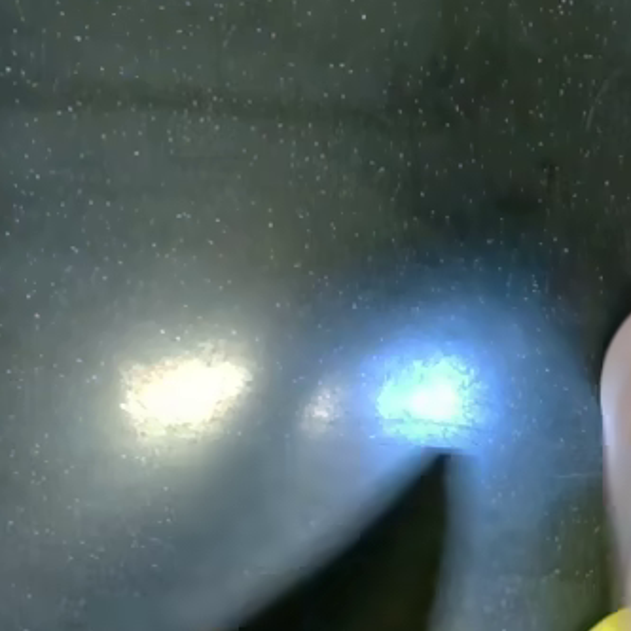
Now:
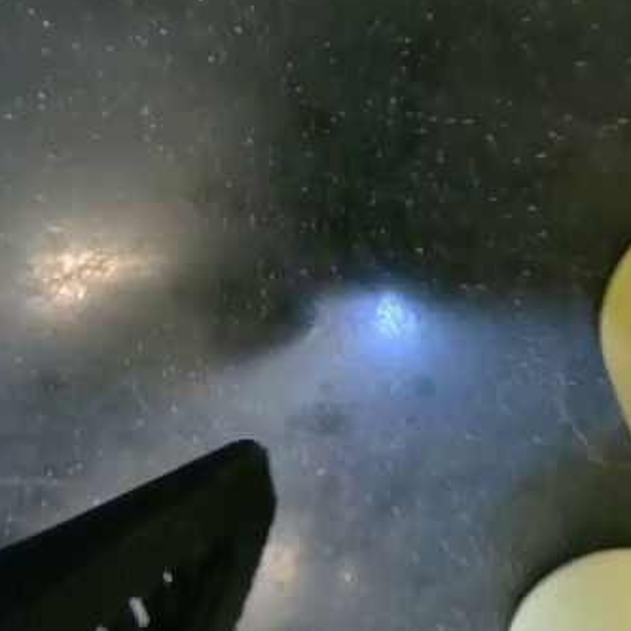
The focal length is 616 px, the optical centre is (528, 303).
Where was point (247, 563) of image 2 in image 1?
on the gripper
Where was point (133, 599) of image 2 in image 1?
on the gripper
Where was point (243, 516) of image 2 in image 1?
on the gripper
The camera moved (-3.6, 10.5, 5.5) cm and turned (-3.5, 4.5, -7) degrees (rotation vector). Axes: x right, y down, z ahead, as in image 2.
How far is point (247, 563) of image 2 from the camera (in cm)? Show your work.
Match in image 1: it moves with the camera, so can't triangulate
Depth by eye ~ 8.9 cm
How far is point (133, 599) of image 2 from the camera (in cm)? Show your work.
Match in image 1: it moves with the camera, so can't triangulate
Depth by eye ~ 6.7 cm
